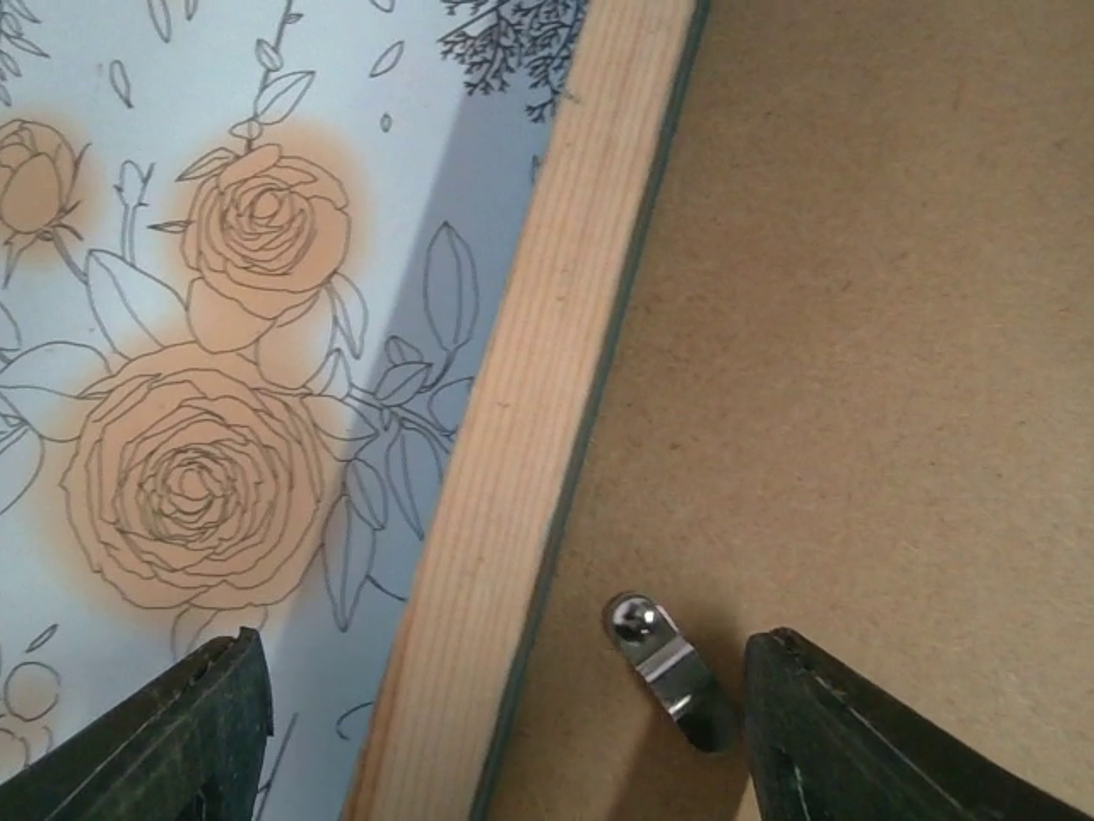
If you measured the metal clip with a tape, what would you get along its longest side?

2.4 cm.

